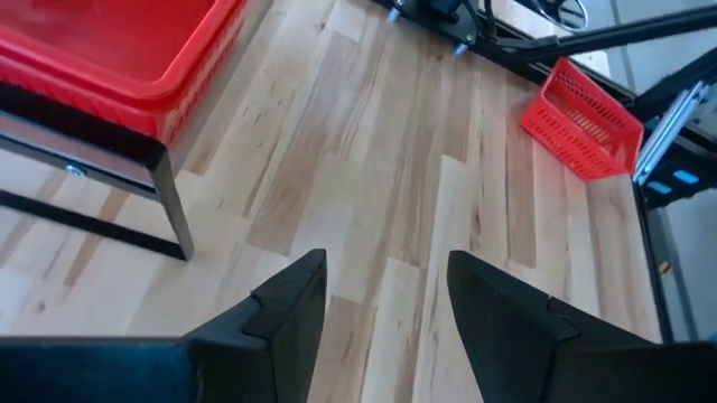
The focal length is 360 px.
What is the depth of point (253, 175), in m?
0.328
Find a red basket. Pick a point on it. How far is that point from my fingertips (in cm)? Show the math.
Where the fingertips would meet: at (394, 268), depth ≈ 11.0 cm
Red basket: at (606, 134), depth ≈ 53.1 cm
Forward = object depth − fingertip depth = 53.1 − 11.0 = 42.1 cm
Right of the fingertips ≈ 35.2 cm
Down from the fingertips ≈ -12.3 cm
Total distance = √(forward² + right² + down²) = √(42.1² + 35.2² + (-12.3)²) = 56.2 cm
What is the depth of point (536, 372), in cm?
6.4
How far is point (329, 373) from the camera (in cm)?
28.5
